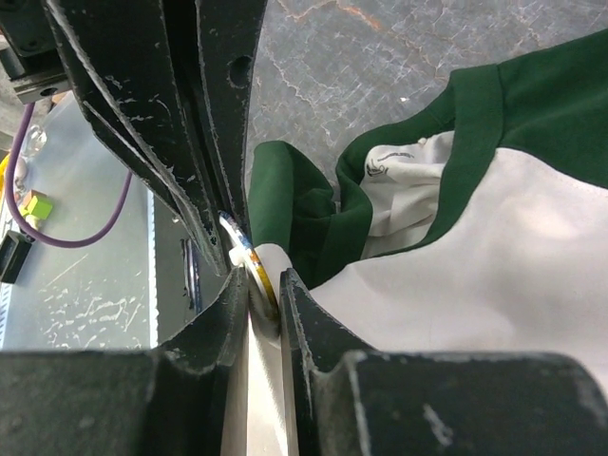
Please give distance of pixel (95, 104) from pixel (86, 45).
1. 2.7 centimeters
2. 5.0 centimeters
2
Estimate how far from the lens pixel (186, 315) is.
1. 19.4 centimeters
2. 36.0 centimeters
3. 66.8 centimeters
2
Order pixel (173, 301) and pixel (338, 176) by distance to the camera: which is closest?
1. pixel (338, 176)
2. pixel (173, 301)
1
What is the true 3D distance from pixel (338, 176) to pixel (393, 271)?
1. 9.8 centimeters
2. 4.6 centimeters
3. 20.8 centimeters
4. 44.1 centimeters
1
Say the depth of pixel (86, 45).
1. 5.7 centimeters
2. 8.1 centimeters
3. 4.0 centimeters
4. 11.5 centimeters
2
